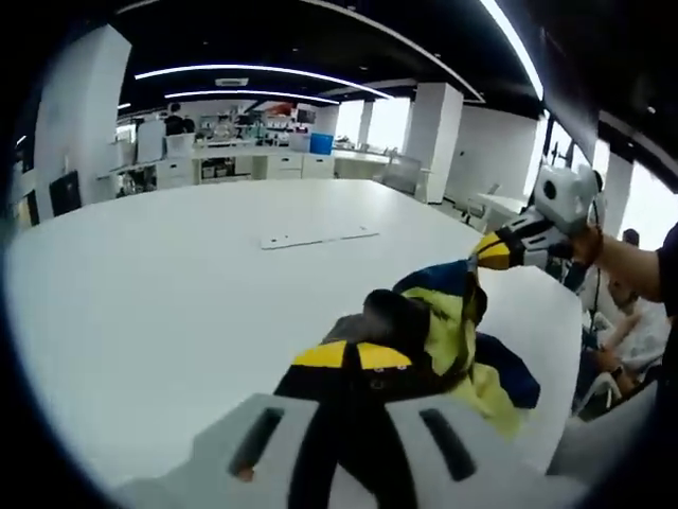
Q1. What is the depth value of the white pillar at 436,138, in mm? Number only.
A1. 3715

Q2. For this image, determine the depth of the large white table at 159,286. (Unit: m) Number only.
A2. 0.260

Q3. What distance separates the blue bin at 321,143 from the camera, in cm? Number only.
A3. 247.0

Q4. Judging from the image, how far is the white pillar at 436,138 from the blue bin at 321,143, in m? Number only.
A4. 2.542

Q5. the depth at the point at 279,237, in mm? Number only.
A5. 472

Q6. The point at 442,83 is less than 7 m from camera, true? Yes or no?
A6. yes

